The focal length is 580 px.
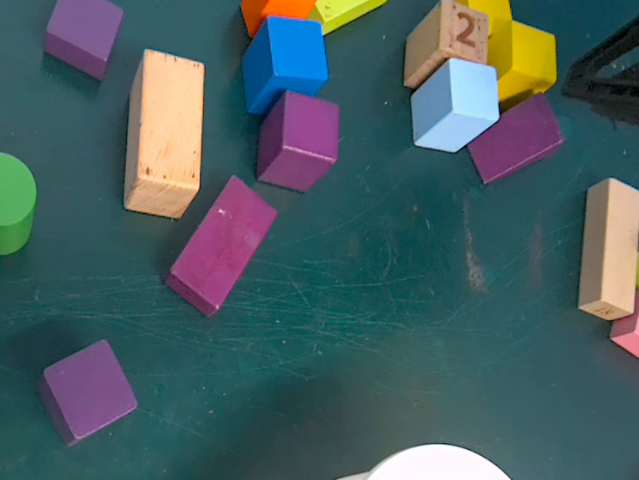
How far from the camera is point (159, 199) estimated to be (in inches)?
10.50

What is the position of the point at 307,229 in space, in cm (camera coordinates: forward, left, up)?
(32.1, 0.8, 0.3)

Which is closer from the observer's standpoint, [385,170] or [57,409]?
[57,409]

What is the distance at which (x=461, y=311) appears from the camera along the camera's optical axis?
14.01 inches

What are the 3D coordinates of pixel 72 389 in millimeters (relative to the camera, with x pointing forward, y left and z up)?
(203, 93, -52)

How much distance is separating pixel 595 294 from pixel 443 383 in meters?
0.113

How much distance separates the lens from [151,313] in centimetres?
26.1

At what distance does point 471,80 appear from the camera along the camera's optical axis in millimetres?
363

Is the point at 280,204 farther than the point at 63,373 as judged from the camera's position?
Yes

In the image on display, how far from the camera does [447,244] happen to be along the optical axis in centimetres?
36.6

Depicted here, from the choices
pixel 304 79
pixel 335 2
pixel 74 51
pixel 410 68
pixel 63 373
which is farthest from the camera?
pixel 410 68

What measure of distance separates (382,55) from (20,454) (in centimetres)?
28.9

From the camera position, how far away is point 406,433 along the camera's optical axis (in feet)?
1.028

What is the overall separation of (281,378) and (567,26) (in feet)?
1.001

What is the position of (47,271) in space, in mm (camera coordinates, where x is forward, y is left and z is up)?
(242, 120, -11)

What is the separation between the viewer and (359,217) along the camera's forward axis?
341 mm

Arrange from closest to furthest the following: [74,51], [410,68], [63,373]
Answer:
[63,373] < [74,51] < [410,68]

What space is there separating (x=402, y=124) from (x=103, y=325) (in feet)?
0.683

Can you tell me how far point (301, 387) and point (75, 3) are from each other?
200 mm

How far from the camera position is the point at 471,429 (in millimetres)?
334

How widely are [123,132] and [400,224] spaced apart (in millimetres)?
158

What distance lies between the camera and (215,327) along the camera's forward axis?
27.6 centimetres

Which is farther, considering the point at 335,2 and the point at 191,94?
the point at 335,2
